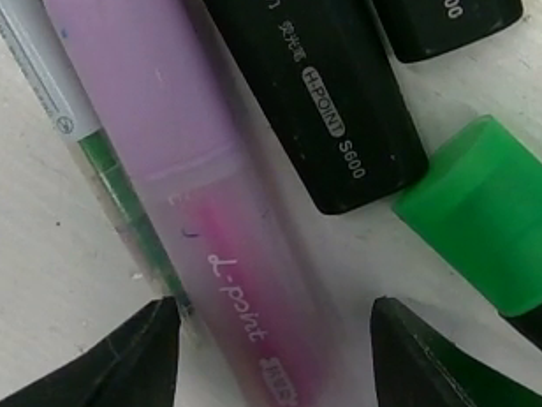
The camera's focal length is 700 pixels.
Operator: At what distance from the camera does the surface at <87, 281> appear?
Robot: 6.3 in
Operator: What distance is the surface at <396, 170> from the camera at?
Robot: 5.2 in
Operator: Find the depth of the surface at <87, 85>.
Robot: 5.2 in
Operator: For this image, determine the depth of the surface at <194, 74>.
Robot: 5.0 in
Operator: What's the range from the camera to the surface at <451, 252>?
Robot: 5.2 in
